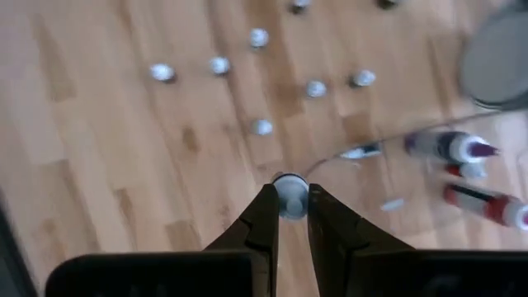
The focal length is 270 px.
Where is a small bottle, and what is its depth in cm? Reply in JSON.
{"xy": [455, 147], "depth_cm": 26.8}
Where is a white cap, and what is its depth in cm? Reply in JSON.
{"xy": [219, 63], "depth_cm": 30.6}
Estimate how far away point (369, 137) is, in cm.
35.9
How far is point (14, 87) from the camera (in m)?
0.33
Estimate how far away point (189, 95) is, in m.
0.34
